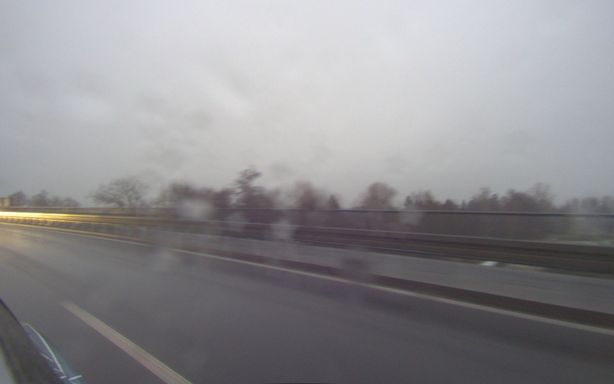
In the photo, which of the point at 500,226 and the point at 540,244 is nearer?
the point at 540,244

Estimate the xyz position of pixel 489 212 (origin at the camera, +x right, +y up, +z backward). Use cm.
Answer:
(347, -39, -592)

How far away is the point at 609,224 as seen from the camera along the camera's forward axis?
4.83 m

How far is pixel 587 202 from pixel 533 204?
0.73 m

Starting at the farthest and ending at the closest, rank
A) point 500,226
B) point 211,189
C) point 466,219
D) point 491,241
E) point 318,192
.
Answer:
point 211,189 → point 318,192 → point 466,219 → point 500,226 → point 491,241

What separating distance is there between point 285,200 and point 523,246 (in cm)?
3048

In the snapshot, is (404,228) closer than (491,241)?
No

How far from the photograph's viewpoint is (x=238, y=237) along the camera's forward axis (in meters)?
10.7

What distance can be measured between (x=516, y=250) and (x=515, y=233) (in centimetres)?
43

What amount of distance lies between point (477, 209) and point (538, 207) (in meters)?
0.92

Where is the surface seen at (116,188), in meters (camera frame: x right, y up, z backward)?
(-33.14, 0.49, -57.01)

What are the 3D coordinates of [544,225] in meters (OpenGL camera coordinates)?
(4.05, -0.56, -5.33)

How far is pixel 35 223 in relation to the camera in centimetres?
2112

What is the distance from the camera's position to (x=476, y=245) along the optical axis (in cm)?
493

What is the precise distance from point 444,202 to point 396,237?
1.49 meters

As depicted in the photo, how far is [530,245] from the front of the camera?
14.6 feet

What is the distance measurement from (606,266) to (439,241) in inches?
78.3

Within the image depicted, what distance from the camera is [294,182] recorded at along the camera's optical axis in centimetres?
3609

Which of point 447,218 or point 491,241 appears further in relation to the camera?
point 447,218

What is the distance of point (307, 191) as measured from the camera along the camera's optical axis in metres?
36.1

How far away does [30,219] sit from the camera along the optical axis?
22.0 m

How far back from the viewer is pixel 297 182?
3633 cm

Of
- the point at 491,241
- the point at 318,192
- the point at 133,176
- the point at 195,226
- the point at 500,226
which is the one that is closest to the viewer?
the point at 491,241
